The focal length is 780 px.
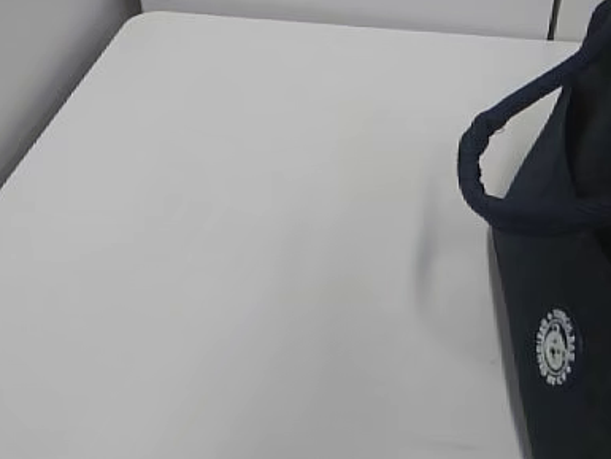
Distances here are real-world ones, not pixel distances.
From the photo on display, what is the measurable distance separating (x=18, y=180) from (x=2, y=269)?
0.279ft

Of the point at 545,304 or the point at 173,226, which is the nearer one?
the point at 545,304

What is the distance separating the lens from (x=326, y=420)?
418mm

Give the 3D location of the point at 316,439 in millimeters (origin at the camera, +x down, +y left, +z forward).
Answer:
(105, -6, 411)

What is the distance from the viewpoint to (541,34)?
2.277ft

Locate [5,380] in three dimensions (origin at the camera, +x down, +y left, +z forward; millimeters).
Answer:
(79, 159, 447)

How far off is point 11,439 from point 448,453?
0.717ft

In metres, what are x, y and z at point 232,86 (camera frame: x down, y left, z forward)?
(-0.117, 0.060, 0.637)

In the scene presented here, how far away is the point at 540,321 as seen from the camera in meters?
0.386

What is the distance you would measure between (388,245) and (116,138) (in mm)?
227

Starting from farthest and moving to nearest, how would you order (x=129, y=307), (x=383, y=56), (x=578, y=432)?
(x=383, y=56)
(x=129, y=307)
(x=578, y=432)

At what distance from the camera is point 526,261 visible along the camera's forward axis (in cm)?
41.3

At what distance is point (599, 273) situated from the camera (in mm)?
332

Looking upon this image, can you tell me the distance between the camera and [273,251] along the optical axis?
1.652ft

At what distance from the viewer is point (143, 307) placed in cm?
47.8

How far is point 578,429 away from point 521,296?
90mm

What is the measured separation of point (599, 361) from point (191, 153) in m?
0.343

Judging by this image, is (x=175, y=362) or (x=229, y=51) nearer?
(x=175, y=362)

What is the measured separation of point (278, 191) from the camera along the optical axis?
1.786ft

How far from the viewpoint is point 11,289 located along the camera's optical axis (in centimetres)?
49.3

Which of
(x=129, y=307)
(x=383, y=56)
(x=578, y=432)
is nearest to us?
(x=578, y=432)

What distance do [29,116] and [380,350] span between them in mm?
361
